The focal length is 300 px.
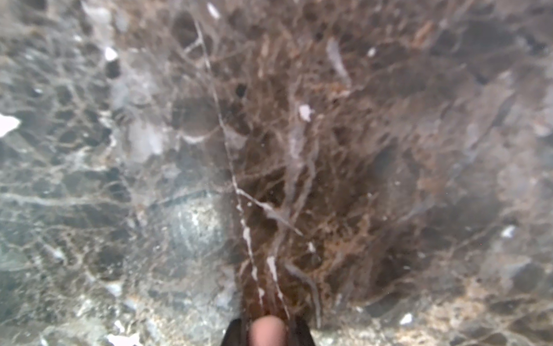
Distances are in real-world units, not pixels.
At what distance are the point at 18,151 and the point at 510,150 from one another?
13.1 centimetres

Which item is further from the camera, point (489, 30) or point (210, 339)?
point (210, 339)

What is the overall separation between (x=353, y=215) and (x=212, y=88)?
0.049 metres

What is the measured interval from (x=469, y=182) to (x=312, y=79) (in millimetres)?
47

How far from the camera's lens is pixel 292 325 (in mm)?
86

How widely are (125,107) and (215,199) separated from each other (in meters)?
0.033

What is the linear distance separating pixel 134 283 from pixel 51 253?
0.094 ft

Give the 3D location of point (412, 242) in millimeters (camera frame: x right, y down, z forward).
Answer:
(38, 18, 87)

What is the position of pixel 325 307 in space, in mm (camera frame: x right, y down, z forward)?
(15, 39, 98)

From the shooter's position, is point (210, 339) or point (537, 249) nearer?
point (537, 249)

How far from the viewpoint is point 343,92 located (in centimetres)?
7.3

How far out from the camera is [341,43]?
69 mm

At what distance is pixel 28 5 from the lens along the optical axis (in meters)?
0.069

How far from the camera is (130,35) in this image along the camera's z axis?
7.0 centimetres

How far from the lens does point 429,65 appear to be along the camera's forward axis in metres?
0.069

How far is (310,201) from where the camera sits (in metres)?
0.084

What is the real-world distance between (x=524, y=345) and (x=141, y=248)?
12.2 centimetres

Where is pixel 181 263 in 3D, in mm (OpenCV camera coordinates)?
(-30, 27, 95)

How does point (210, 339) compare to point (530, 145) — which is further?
point (210, 339)

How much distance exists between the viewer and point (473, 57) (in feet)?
0.224

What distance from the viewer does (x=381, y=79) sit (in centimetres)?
7.1
